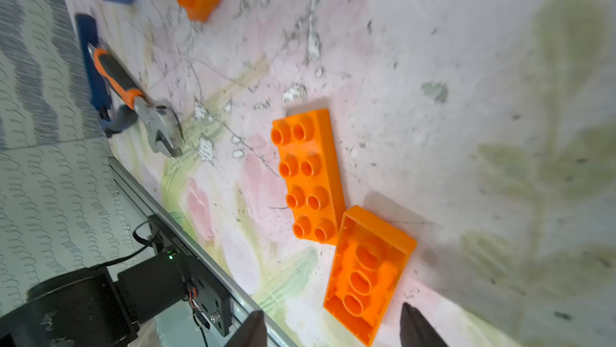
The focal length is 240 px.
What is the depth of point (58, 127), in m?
0.399
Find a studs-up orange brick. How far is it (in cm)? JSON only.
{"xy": [308, 178], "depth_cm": 12.0}
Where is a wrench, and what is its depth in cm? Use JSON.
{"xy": [136, 102], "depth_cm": 24.5}
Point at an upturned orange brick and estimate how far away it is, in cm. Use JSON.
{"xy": [369, 275], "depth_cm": 11.1}
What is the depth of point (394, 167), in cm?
10.2
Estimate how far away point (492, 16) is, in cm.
6.9
